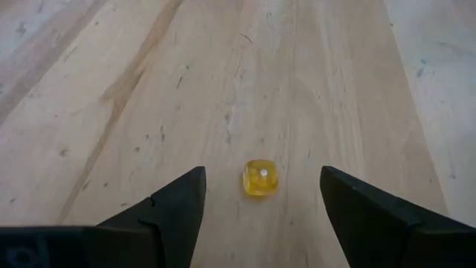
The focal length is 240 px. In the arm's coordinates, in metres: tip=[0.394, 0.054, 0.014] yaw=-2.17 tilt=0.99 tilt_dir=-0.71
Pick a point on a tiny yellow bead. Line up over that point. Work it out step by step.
Tiny yellow bead: pixel (260, 173)
Where the gripper would land: (261, 178)
Error right in the picture ≈ 0.000 m
Error up in the picture ≈ 0.002 m
Picture right, in the arm's axes = (cos(yaw), sin(yaw)) = (cos(-2.17), sin(-2.17)) = (-0.564, -0.826)
Picture up, in the arm's axes = (-sin(yaw), cos(yaw)) = (0.826, -0.564)
Move = error right * picture right + error up * picture up = 0.000 * (-0.564, -0.826) + 0.002 * (0.826, -0.564) = (0.002, -0.001) m
New position = tip + move = (0.394, 0.054) + (0.002, -0.001) = (0.396, 0.053) m
Length of the move = sqrt(0.002^2 + (-0.001)^2) = 0.002 m
Lined up to begin with (within 0.02 m)? 0.002 < 0.02, so yes
